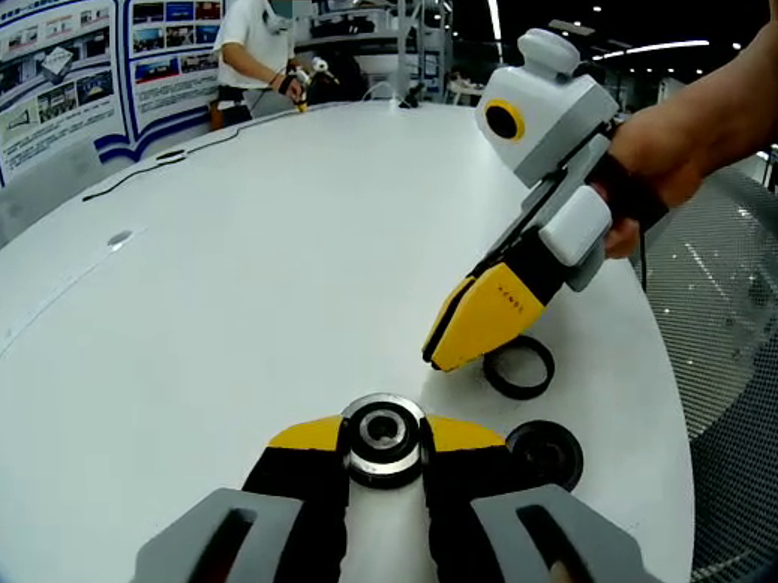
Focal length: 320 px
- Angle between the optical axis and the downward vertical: 51°
